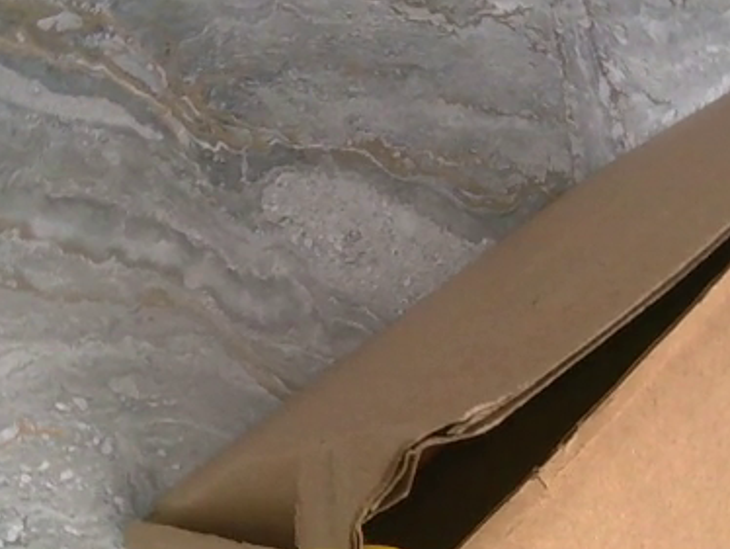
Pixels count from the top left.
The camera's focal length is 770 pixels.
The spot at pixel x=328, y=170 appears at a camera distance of 12.8 inches.
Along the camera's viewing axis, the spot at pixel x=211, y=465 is 9.7 inches out.
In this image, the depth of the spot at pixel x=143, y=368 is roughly 10.5 inches.
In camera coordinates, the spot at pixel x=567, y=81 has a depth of 15.9 inches.
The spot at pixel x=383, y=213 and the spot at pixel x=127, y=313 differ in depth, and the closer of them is the spot at pixel x=127, y=313.
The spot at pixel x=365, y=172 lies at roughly 13.1 inches from the camera.
